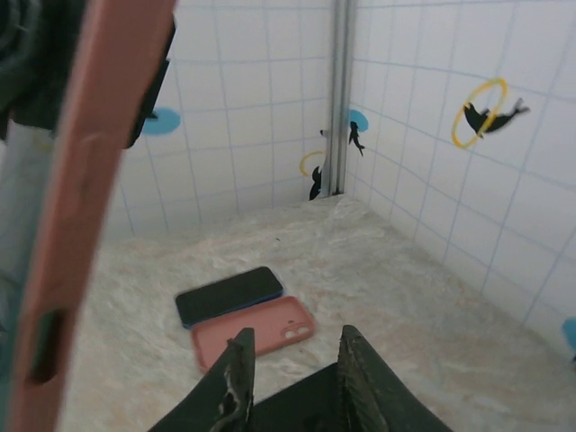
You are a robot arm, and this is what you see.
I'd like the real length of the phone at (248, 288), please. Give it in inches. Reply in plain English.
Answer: Judging from the image, the phone at (248, 288) is about 5.7 inches long.
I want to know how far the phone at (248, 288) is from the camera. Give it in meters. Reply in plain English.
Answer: From the lens, the phone at (248, 288) is about 0.512 meters away.
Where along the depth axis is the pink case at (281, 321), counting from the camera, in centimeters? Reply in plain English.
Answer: The estimated depth of the pink case at (281, 321) from the camera is 46.2 centimeters.
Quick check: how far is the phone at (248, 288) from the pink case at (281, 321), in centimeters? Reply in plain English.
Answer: Measured point to point, the phone at (248, 288) and the pink case at (281, 321) are 7.7 centimeters apart.
